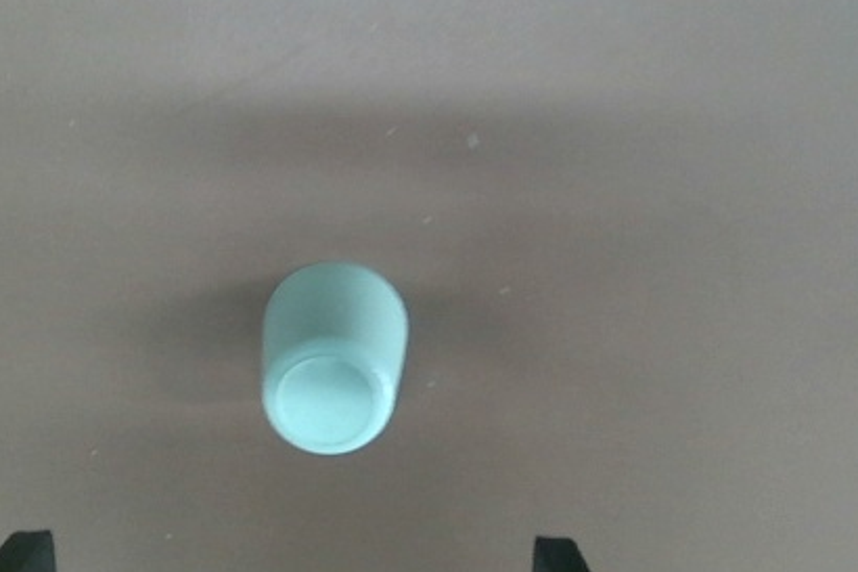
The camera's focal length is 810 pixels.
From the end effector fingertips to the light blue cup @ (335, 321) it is 20.6 centimetres.
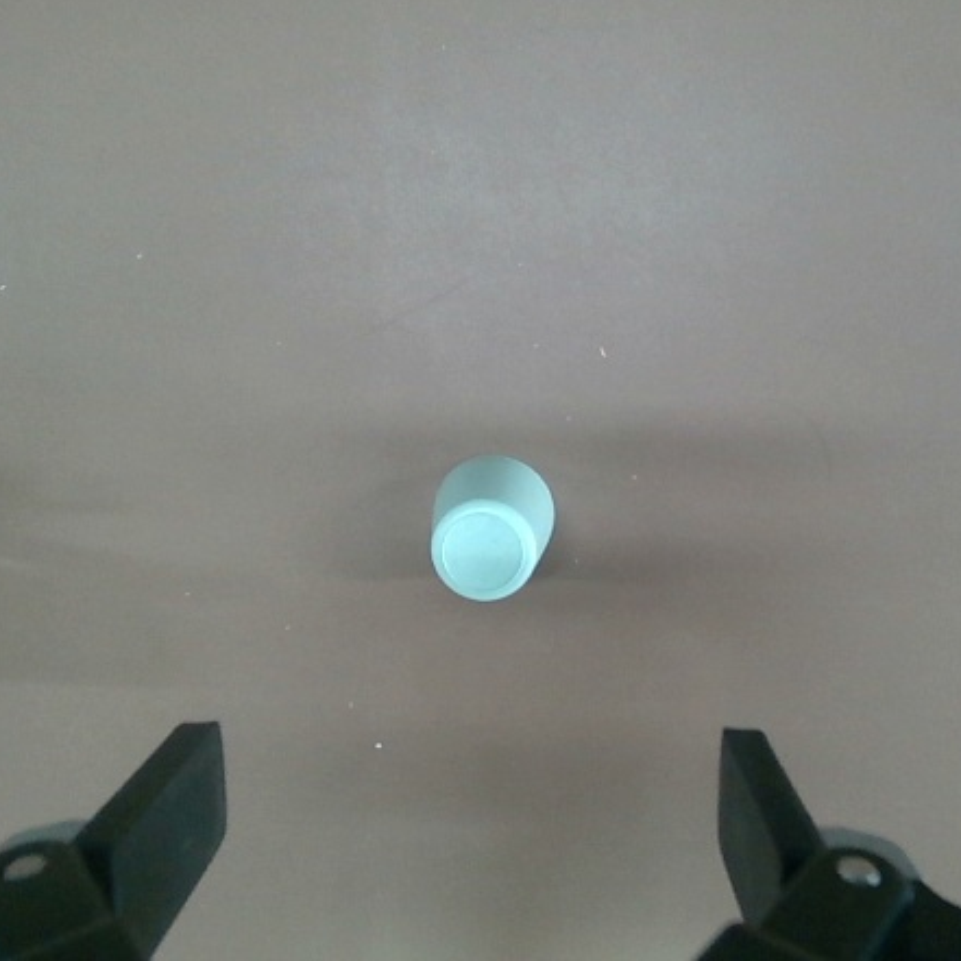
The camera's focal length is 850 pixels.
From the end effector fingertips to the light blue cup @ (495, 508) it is 28.7 centimetres.
